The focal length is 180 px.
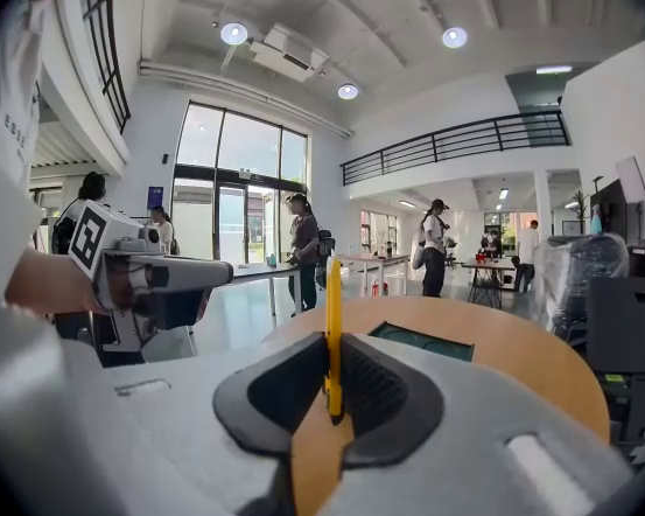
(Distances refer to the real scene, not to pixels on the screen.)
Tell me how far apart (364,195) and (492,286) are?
395.0 centimetres

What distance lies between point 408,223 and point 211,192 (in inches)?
247.77

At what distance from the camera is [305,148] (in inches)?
182.41

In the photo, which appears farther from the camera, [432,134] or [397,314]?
[432,134]

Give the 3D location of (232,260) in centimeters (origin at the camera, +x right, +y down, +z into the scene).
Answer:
(-208.6, 8.9, 388.9)

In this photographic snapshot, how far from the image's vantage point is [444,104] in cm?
270.3

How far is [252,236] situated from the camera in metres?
4.18

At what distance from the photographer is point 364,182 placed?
184.19 inches

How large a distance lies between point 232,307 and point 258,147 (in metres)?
3.77

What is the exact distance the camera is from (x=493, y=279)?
3.04m

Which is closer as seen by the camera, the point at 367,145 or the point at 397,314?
the point at 397,314

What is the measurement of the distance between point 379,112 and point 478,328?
5.77 metres

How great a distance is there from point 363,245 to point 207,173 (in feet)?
16.78

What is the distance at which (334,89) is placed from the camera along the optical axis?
3.86m

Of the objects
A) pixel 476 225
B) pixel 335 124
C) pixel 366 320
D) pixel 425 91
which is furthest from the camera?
pixel 476 225

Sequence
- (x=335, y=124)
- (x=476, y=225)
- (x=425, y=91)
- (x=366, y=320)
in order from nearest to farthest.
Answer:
(x=366, y=320) → (x=425, y=91) → (x=335, y=124) → (x=476, y=225)

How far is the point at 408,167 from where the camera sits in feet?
12.11

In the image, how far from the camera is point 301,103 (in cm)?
382.3

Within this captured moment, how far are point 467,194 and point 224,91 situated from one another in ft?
22.08

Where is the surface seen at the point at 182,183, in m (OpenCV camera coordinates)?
(-2.987, -1.499, 3.009)

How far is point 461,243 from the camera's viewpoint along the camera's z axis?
226.78 inches

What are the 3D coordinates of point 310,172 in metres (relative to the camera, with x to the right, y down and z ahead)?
(-0.345, -2.387, 4.576)

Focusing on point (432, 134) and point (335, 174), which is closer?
point (432, 134)
